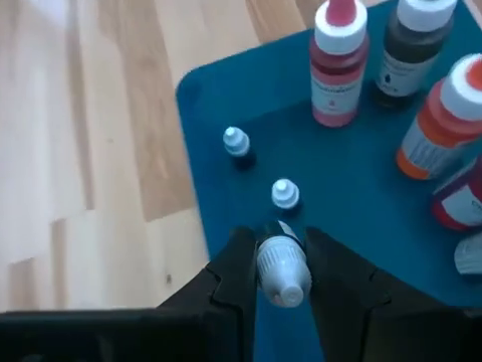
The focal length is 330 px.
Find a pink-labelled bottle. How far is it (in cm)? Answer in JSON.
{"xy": [339, 44], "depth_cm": 17.3}
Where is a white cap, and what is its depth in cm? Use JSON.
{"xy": [283, 272], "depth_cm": 8.9}
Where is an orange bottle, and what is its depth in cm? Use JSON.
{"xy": [469, 97], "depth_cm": 14.4}
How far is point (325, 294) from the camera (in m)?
0.080
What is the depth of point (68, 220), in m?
0.284
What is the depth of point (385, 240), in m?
0.228
